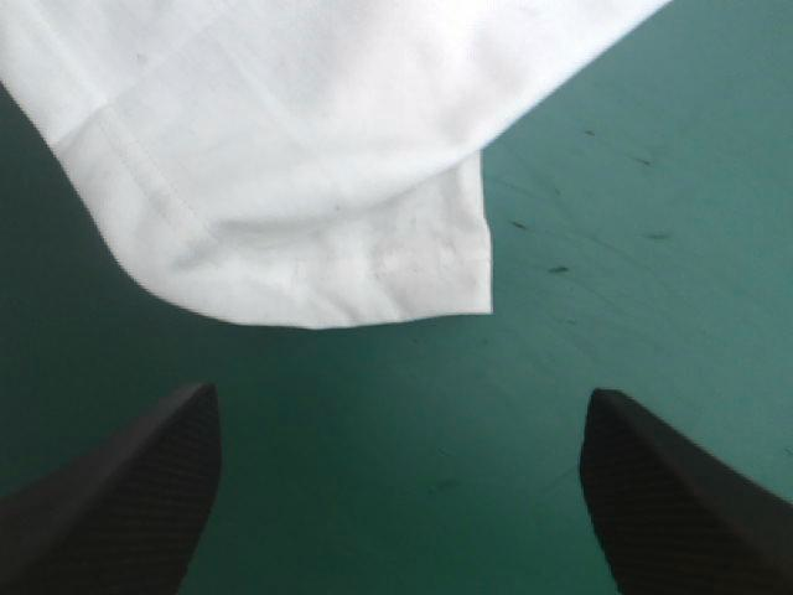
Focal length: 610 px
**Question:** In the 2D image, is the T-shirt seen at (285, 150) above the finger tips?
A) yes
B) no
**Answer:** A

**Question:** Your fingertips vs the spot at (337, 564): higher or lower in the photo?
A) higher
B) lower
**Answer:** A

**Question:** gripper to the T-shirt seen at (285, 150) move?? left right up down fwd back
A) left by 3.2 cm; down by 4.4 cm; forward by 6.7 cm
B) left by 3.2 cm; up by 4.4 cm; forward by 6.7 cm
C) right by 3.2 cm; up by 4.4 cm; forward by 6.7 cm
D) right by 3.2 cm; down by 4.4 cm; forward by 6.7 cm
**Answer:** B

